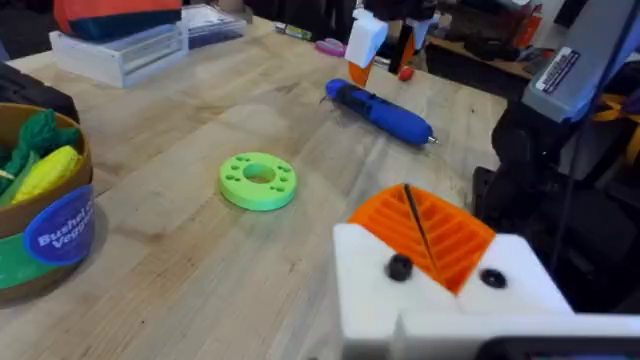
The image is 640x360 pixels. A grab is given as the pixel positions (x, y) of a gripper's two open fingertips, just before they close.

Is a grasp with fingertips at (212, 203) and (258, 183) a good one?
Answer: Yes

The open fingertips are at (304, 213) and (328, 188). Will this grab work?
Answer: No

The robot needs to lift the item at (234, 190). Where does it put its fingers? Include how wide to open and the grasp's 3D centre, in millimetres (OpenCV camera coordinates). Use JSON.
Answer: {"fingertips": [[229, 218], [259, 180]], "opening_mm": 74, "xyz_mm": [-79, 16, 404]}

